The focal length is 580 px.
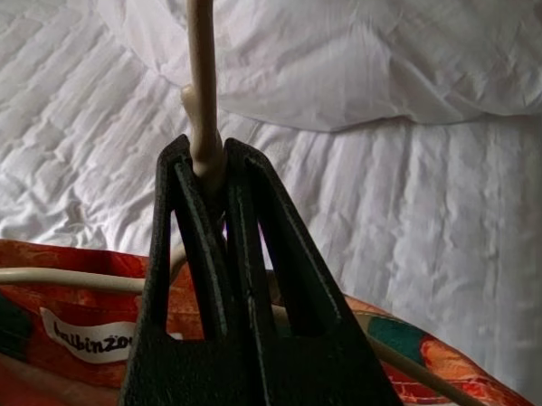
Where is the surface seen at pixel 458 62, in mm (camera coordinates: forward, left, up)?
(993, -296, 229)

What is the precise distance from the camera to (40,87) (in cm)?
101.3

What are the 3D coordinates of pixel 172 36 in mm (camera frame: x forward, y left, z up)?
(1008, 177, 296)

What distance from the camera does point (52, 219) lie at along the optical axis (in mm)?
833

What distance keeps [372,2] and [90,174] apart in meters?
0.524

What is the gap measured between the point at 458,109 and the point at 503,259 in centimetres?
28.1

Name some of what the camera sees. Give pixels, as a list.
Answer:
- hanger (200, 5)

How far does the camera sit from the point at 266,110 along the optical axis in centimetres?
101.7

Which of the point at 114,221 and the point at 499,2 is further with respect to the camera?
the point at 499,2

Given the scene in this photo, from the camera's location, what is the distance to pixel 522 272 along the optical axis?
0.904m

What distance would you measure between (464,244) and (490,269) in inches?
1.89

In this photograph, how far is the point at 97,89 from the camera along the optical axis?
1034 mm

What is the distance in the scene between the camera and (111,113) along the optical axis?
999mm

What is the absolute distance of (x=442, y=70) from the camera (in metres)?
0.992

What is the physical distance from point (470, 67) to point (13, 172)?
76.2 cm

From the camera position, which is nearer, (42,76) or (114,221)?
(114,221)

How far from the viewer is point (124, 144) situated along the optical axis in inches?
37.54
